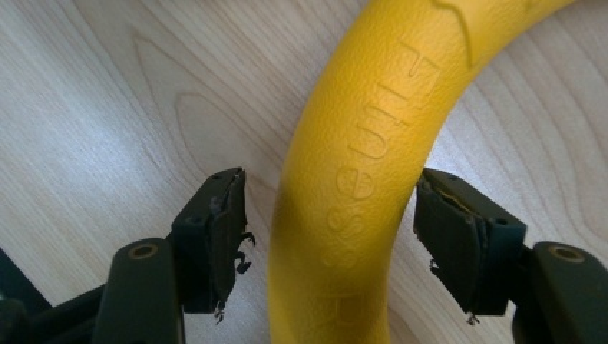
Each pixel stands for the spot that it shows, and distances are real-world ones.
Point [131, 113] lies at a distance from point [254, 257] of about 76 mm.
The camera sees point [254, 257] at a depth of 129 mm.
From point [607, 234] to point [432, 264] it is 73 mm.
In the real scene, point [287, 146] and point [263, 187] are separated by 19 mm, point to point.
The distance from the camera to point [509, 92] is 122 mm.
